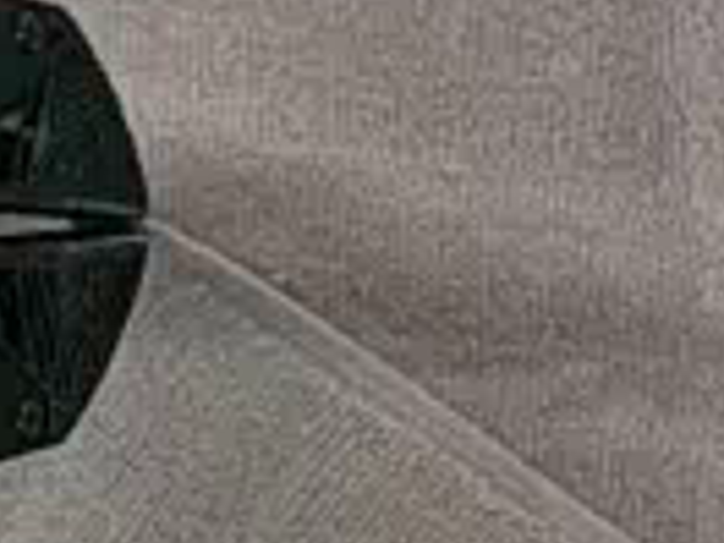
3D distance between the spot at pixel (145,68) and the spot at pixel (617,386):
11.9 centimeters
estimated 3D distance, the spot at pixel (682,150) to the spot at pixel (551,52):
3.7 centimeters
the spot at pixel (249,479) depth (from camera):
24.4 centimeters
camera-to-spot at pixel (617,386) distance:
24.7 centimeters
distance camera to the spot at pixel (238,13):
25.9 centimeters
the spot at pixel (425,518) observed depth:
24.3 centimeters
